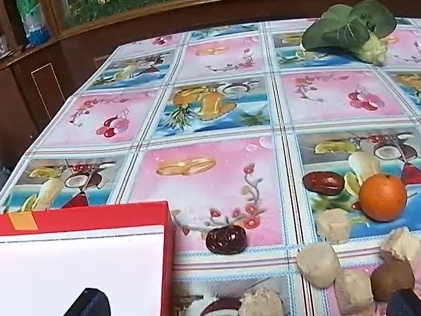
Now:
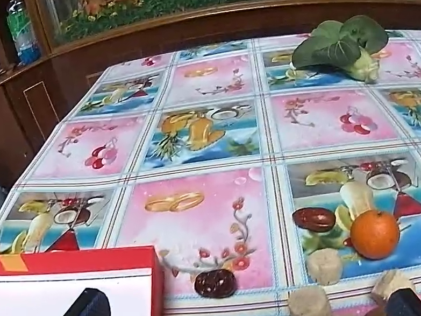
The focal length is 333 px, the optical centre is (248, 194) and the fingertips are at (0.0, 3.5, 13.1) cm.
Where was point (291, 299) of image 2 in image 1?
[300, 257]
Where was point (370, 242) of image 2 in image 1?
[378, 203]
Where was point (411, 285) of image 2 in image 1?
[418, 244]
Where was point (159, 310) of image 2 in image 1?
[170, 266]
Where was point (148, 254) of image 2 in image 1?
[161, 210]
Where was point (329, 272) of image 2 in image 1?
[338, 230]
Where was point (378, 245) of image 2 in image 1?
[386, 206]
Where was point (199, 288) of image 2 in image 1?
[211, 243]
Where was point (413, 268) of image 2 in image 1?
[419, 232]
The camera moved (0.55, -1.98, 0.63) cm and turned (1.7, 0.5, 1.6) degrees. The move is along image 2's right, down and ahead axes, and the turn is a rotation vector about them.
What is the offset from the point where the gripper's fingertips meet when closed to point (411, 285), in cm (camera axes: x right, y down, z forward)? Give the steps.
In image 1: (418, 244)
Lens distortion: too large to triangulate
Depth ≈ 16.4 cm
Right of the camera ≈ 9.1 cm
Down from the camera ≈ 5.1 cm
From the fingertips = (right, down, depth) − fingertips = (9.1, 5.1, 16.4) − (0.0, 3.5, 13.1) = (9.1, 1.6, 3.3) cm
Is that point where the fingertips would close? no
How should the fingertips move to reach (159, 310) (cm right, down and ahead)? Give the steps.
In image 1: (170, 266)
Lens distortion: too large to triangulate
Depth ≈ 17.5 cm
Right of the camera ≈ -5.0 cm
Down from the camera ≈ 6.6 cm
From the fingertips = (right, down, depth) − fingertips = (-5.0, 6.6, 17.5) − (0.0, 3.5, 13.1) = (-5.0, 3.1, 4.4) cm
Is that point where the fingertips would close? no
